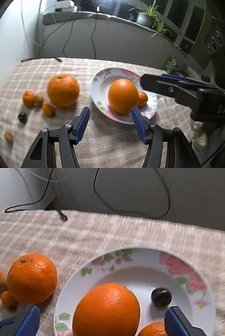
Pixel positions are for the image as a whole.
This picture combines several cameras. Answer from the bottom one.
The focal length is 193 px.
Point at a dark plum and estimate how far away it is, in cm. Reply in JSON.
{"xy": [160, 296], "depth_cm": 20.9}
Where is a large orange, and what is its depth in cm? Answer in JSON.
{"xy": [106, 319], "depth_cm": 16.1}
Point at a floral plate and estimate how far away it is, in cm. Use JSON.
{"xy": [202, 284], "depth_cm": 19.7}
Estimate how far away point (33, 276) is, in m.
0.232
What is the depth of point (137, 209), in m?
0.642
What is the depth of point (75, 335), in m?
0.177
